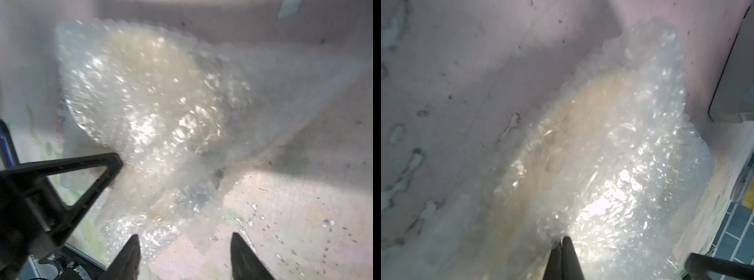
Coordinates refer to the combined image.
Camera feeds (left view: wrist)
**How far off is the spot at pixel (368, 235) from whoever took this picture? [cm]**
11.3 centimeters

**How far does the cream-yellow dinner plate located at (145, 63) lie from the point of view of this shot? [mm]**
109 millimeters

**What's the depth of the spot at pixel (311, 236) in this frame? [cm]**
12.8 centimeters

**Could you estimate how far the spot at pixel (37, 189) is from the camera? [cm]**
11.7 centimeters

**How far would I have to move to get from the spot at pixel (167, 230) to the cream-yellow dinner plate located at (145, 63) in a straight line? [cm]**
13.8 centimeters

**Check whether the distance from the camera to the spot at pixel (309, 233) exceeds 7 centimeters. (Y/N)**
Y

